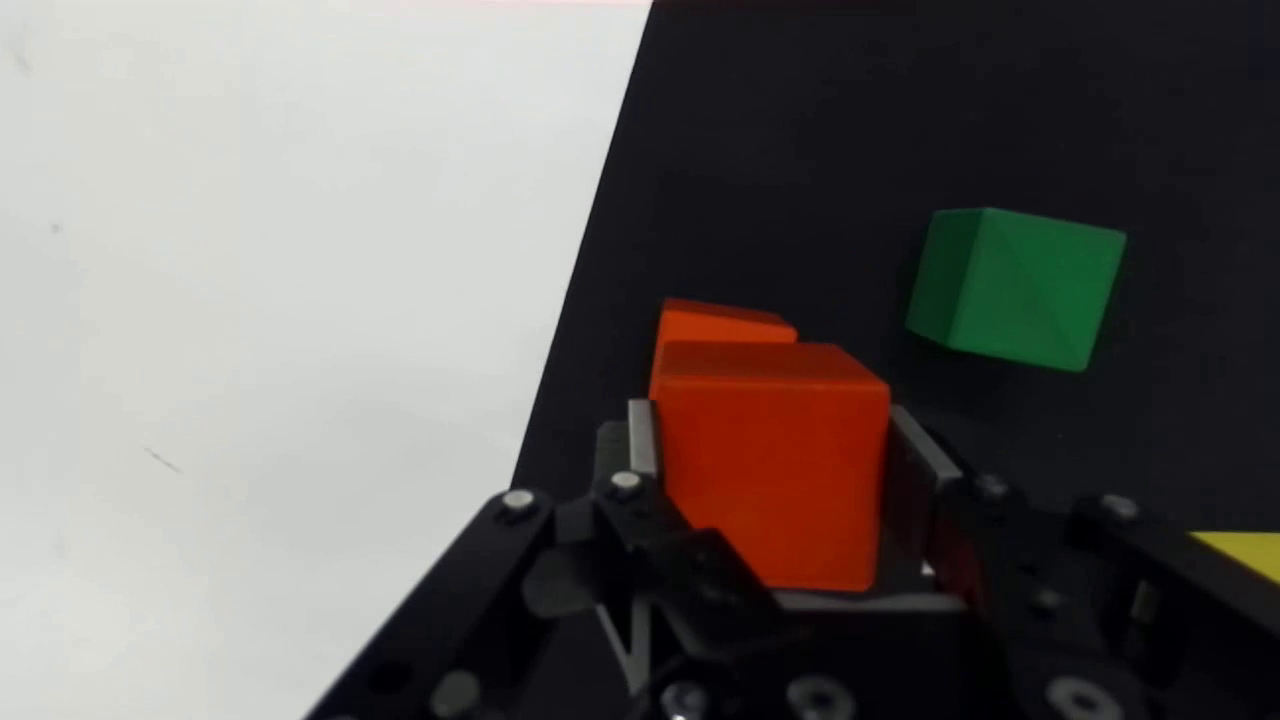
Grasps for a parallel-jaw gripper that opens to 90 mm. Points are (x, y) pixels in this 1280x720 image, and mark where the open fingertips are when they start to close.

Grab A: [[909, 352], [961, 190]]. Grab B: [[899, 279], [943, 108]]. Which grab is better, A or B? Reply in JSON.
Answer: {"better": "A", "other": "slips"}

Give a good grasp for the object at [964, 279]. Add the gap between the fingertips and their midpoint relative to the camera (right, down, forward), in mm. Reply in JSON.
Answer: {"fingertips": [[921, 370], [1085, 206]], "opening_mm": 85, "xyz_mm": [145, -27, 267]}

